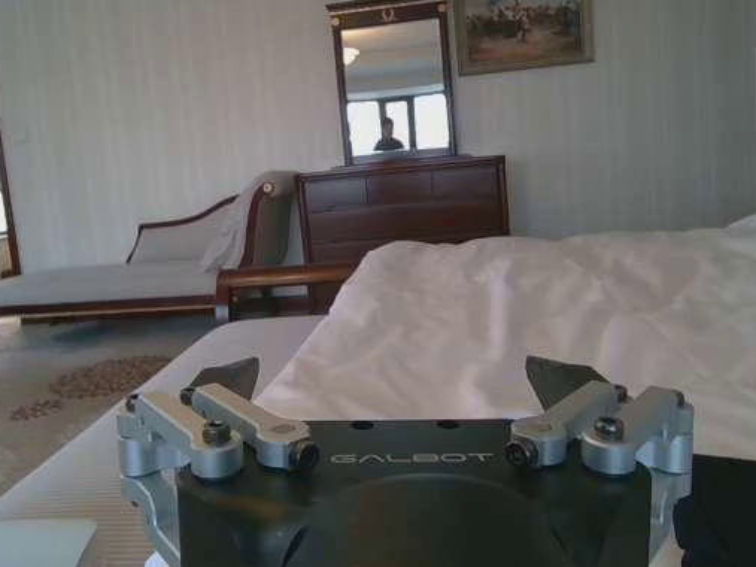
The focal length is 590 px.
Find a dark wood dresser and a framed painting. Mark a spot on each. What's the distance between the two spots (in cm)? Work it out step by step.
Dark wood dresser: at (361, 208), depth ≈ 329.9 cm
Framed painting: at (524, 17), depth ≈ 353.0 cm
Difference in the image plane ≈ 152.0 cm
Depth difference = 353.0 − 329.9 = 23.1 cm
Distance = √(difference in the image plane² + depth difference²) = √(152.0² + 23.1²) = 153.7 cm
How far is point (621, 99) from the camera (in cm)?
352.4
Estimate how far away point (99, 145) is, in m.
3.916
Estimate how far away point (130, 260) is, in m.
3.852
